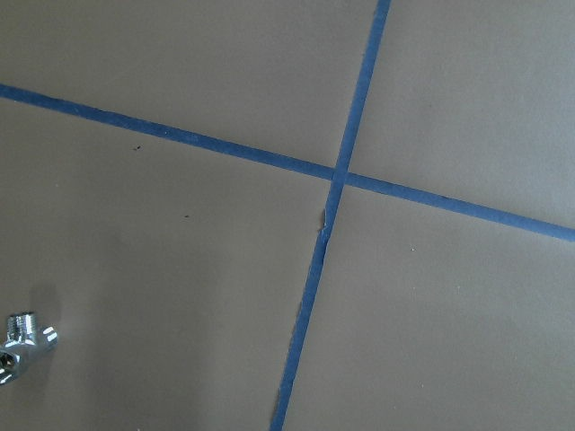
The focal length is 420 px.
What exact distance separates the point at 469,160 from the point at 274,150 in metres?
0.159

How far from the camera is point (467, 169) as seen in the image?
33.8 cm

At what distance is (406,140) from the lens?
1.098ft

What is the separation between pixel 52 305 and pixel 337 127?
0.264 metres

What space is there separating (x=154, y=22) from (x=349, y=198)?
20.5cm

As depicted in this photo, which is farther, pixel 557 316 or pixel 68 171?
pixel 557 316

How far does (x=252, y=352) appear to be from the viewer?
0.333 metres

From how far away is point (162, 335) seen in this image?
32.9 centimetres

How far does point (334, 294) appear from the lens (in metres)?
0.336

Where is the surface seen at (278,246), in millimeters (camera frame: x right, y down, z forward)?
(-8, 26, 332)

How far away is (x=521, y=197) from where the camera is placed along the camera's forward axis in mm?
342

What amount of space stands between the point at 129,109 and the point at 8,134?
0.308 feet

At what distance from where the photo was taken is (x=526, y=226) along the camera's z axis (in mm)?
343

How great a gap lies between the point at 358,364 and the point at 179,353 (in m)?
0.144

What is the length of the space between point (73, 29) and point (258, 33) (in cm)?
14.2

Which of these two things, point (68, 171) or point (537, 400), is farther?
point (537, 400)

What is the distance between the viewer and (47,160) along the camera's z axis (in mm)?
320

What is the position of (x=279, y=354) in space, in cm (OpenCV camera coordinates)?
(-0.7, 11.3, 33.5)

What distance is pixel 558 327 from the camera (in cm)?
34.7

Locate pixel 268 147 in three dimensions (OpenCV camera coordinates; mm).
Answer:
(-16, -53, 329)
